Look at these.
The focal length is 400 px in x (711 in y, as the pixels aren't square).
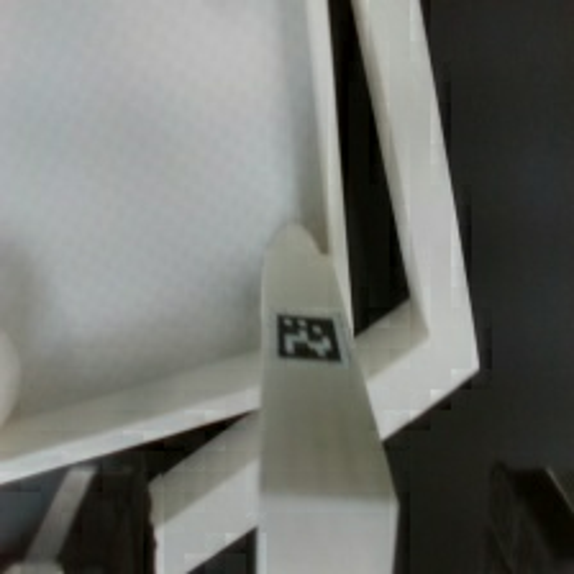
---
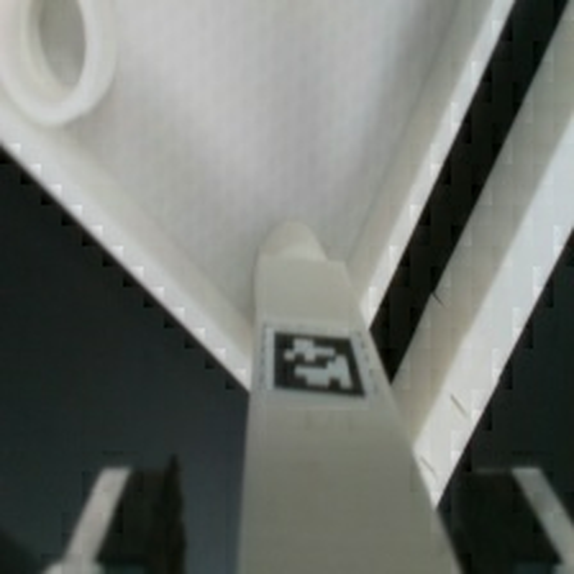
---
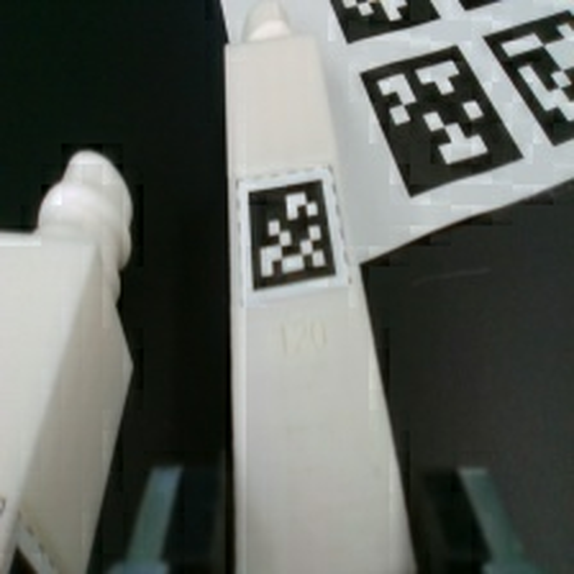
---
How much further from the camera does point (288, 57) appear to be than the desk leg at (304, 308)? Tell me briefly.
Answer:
by 3.9 centimeters
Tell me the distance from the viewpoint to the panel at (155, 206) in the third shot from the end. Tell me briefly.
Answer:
19.9 centimeters or so.
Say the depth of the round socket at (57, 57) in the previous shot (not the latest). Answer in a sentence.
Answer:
The camera is 15.5 centimeters from the round socket at (57, 57) in the previous shot (not the latest).
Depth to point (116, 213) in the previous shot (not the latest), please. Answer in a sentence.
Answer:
I'd estimate 14.6 centimeters.
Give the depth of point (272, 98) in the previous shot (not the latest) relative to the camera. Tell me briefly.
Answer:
Looks like 16.7 centimeters.
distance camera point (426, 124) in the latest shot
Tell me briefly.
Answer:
Depth: 16.1 centimeters.
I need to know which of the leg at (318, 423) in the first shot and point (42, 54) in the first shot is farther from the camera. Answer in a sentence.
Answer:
Point (42, 54) in the first shot is farther.
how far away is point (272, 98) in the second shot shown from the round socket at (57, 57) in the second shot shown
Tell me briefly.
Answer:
Estimated: 8.3 centimeters.
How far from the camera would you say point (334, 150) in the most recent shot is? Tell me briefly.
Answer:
Around 11.3 centimeters.
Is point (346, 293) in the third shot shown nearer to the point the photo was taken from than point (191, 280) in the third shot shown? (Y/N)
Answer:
Y
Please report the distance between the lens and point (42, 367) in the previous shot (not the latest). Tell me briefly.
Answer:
Estimated at 17.6 centimeters.
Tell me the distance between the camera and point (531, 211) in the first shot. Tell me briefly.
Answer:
Close to 21.1 centimeters.
